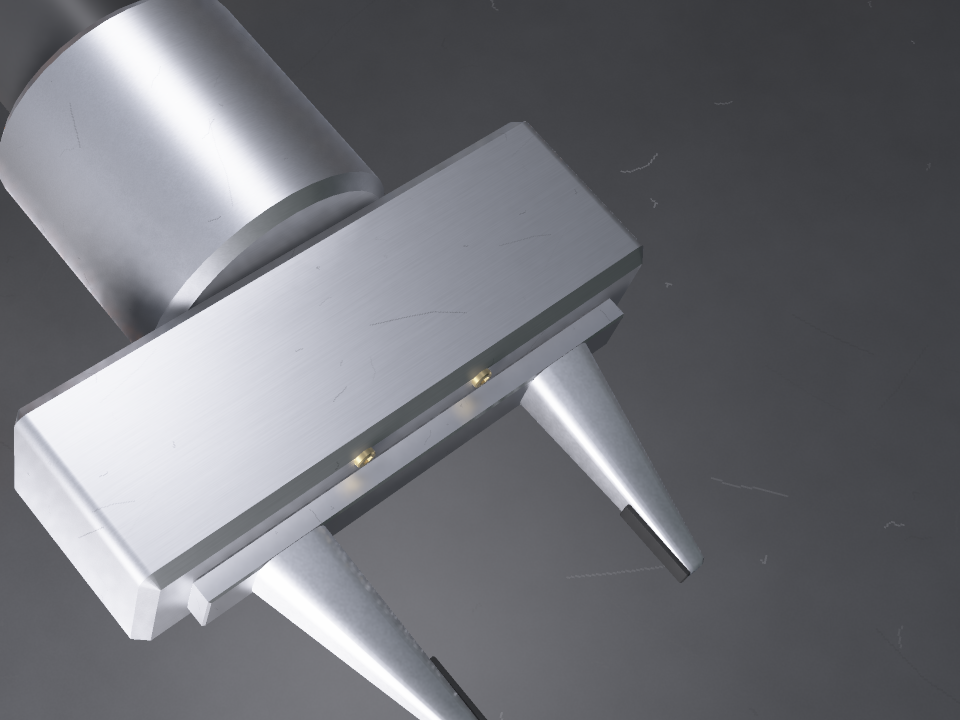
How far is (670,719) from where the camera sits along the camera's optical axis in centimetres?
57.4

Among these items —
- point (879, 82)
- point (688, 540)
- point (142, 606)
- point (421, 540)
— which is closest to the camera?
point (142, 606)

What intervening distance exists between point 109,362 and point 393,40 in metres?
0.41

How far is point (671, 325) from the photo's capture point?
0.65m

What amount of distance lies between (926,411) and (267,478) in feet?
1.21

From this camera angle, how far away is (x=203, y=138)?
351 millimetres

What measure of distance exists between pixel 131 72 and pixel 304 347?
71mm

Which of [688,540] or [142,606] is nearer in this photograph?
[142,606]

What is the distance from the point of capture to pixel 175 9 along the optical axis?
14.45 inches

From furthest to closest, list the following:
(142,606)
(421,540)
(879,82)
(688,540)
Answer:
(879,82)
(421,540)
(688,540)
(142,606)

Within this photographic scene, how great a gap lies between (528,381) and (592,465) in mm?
24

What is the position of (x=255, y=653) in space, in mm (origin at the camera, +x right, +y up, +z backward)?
(-80, -105, -583)

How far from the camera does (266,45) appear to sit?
2.348ft

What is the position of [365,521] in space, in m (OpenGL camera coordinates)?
(-0.043, -0.060, -0.608)

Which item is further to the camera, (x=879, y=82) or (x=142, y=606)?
(x=879, y=82)

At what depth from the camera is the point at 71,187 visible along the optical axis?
358mm

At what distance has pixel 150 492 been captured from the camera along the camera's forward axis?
0.33m

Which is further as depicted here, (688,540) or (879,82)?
(879,82)

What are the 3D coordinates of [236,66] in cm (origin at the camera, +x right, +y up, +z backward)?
(-5.4, 6.5, -36.4)

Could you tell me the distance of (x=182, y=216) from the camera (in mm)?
347

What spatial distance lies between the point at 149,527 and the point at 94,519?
0.035 ft

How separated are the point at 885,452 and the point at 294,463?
0.35m

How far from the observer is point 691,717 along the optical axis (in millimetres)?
574
